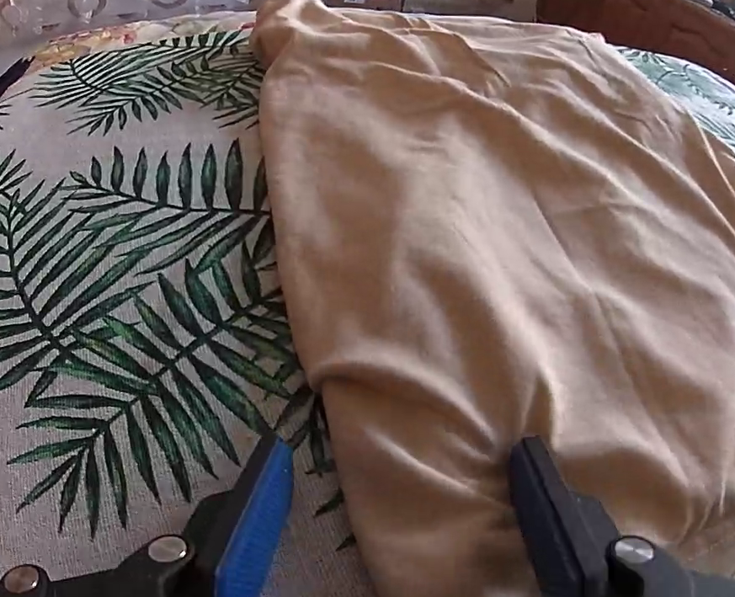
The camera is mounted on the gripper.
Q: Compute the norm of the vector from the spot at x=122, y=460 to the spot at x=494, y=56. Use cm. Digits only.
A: 24.8
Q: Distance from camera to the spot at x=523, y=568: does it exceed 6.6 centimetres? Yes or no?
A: yes
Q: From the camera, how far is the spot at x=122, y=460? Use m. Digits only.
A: 0.124
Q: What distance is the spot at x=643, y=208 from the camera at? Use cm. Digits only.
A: 17.7
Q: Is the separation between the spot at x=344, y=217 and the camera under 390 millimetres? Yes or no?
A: yes
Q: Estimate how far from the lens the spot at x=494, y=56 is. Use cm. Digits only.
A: 24.8
